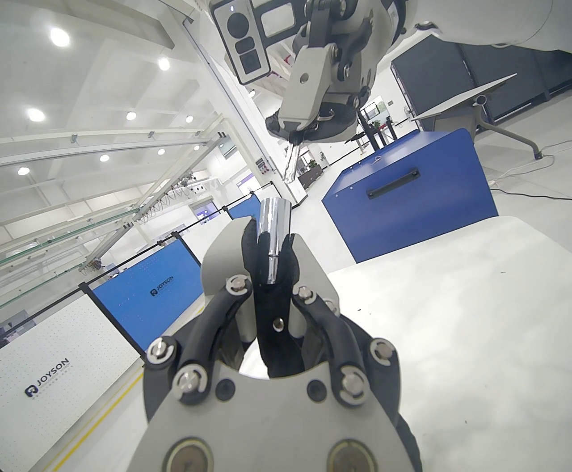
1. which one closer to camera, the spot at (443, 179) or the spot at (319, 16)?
The spot at (319, 16)
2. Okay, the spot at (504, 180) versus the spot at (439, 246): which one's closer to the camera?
The spot at (439, 246)
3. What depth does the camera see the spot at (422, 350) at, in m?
0.316 m
